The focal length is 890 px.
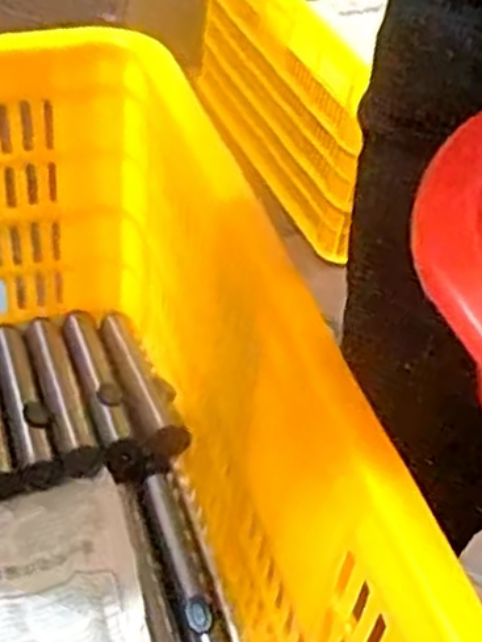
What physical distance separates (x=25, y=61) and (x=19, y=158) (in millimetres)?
63

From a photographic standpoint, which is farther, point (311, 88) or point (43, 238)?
point (311, 88)

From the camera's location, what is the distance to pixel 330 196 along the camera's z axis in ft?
4.37

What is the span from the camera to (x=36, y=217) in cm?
59.9

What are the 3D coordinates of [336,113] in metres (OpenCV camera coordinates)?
(0.133, -0.289, 1.295)

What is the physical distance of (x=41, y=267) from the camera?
626mm

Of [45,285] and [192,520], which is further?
[45,285]

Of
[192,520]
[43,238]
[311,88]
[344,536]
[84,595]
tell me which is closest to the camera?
[344,536]

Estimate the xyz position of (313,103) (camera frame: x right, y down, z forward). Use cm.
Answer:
(10.5, -31.9, 135.9)

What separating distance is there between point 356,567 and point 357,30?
1.35 m

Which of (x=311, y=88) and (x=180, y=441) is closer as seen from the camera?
(x=180, y=441)

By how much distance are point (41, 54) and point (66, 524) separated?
27.8 cm

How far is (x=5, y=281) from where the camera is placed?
62.3 centimetres

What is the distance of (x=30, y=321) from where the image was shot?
65.0 cm

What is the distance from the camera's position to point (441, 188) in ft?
0.78

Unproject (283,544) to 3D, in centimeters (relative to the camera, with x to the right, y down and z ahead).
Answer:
(2.0, 10.6, 41.7)

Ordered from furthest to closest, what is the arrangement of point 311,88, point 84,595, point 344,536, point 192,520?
1. point 311,88
2. point 192,520
3. point 84,595
4. point 344,536

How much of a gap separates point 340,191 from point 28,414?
2.759 feet

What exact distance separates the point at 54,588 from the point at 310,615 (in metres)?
0.18

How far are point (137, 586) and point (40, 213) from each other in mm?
258

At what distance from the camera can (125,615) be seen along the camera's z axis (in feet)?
1.57

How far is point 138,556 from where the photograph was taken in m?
0.51

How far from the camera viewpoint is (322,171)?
1.35 m
